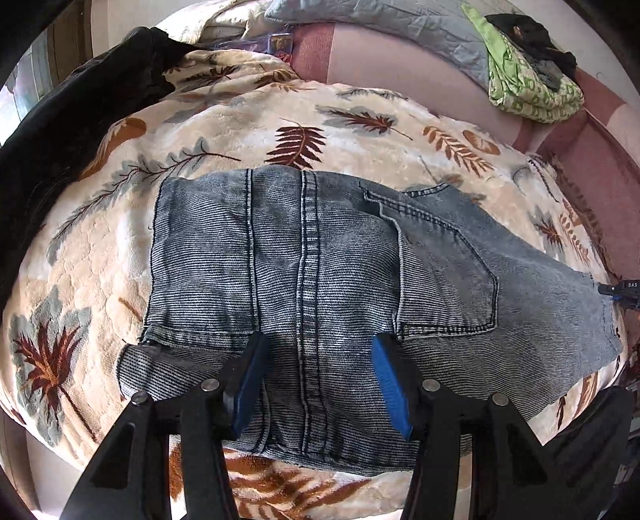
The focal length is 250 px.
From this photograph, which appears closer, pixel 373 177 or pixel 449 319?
pixel 449 319

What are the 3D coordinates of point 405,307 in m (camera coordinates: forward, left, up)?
(0.122, -0.045, -0.024)

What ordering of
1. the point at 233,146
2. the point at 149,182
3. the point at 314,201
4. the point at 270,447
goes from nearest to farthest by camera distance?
the point at 270,447, the point at 314,201, the point at 149,182, the point at 233,146

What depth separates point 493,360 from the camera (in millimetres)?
123

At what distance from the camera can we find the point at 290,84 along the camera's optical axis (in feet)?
1.365

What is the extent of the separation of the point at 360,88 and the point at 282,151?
16.26 inches

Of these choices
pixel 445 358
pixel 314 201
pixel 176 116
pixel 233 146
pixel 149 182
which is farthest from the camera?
pixel 176 116

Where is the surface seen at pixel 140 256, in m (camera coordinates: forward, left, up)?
(0.146, 0.131, 0.005)

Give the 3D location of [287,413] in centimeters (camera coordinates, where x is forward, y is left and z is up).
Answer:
(8.9, 1.4, -6.4)

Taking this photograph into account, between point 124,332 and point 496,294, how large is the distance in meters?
0.274

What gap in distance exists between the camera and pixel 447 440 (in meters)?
0.046

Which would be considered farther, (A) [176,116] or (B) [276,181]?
(A) [176,116]

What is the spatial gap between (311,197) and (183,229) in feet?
0.266

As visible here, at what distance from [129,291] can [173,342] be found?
65 millimetres

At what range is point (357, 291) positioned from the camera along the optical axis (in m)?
0.120

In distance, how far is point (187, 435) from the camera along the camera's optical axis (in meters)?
0.045

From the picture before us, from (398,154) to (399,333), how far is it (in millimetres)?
265

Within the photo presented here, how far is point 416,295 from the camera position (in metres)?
0.127

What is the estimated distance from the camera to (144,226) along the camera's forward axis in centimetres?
16.3

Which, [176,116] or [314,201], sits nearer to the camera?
[314,201]

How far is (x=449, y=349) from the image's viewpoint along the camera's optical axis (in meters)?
0.119

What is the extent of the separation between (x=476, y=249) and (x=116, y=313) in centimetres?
28.7

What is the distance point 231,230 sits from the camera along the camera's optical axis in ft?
0.436
